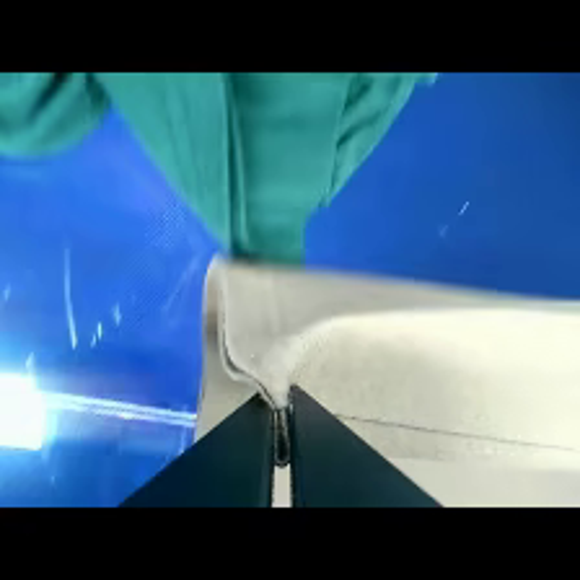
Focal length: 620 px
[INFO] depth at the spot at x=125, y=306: 26.1 cm
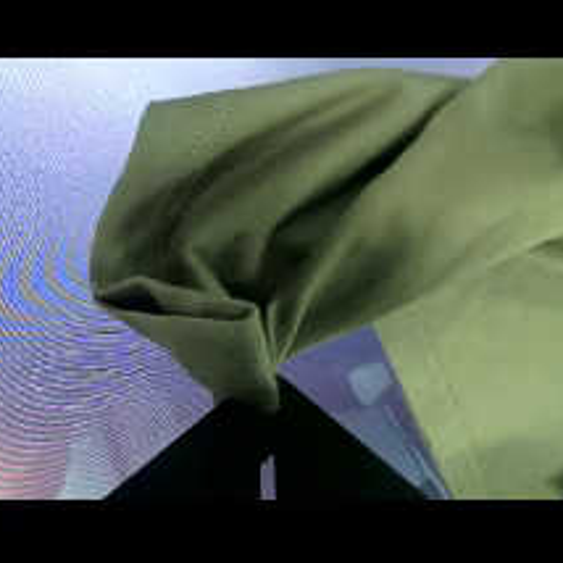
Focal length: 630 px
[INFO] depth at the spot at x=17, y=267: 18.0 cm
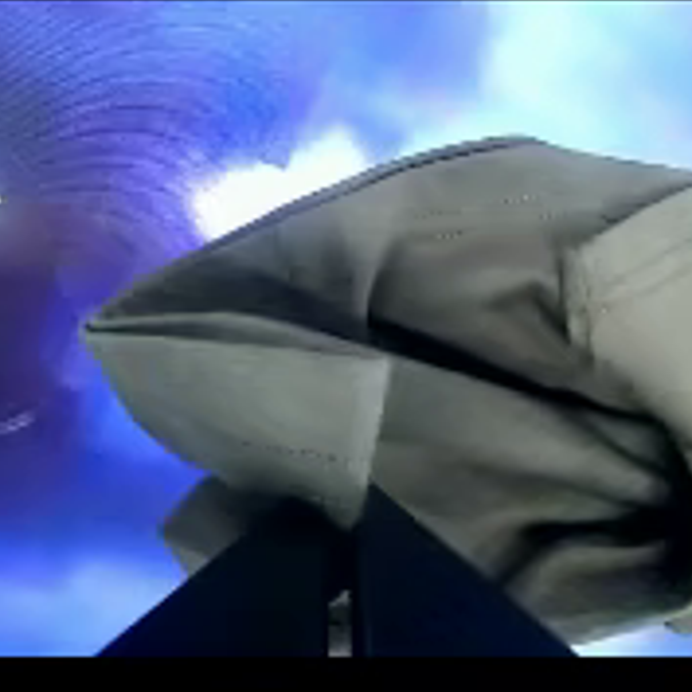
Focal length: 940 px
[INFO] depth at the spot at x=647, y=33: 27.0 cm
